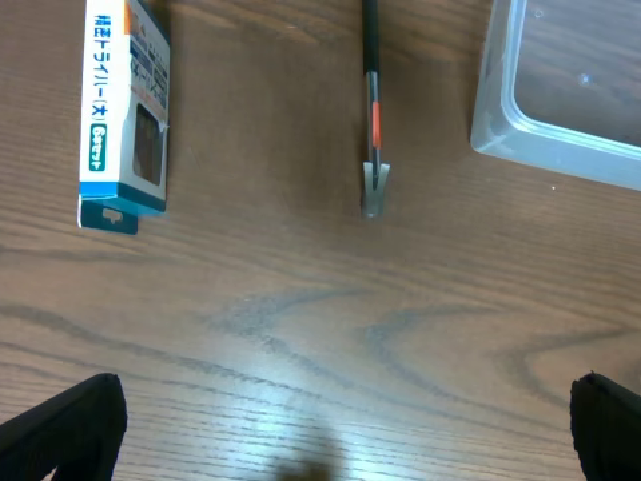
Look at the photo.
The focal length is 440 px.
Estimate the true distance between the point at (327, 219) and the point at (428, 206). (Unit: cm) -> 7.7
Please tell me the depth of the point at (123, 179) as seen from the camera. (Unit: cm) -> 26.1
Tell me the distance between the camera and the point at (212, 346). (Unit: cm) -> 32.3
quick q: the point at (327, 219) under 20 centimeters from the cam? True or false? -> False
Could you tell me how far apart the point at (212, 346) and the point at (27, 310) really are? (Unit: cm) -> 13.2
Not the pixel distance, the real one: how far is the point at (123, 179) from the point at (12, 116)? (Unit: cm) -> 14.3
